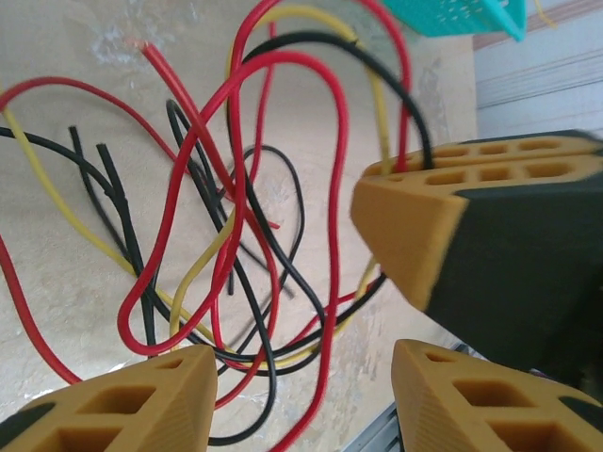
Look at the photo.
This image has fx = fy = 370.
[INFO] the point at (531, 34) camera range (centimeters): 61.1
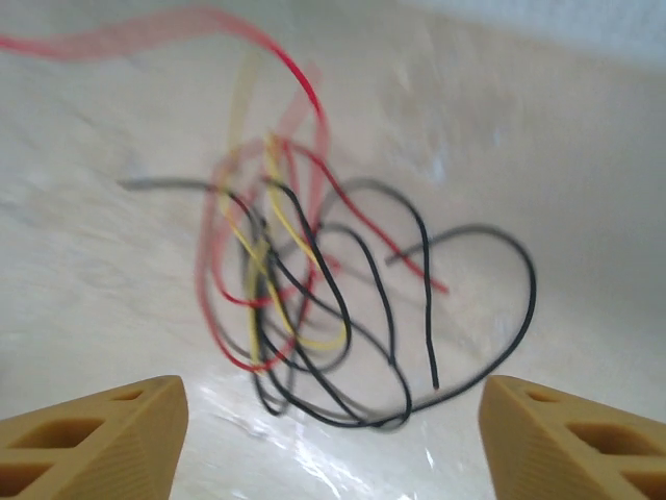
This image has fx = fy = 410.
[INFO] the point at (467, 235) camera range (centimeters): 25.5
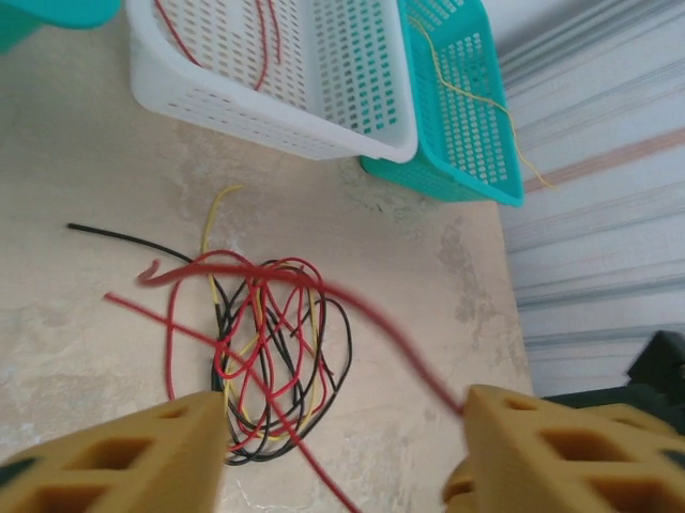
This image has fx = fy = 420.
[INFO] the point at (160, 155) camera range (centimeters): 32.2
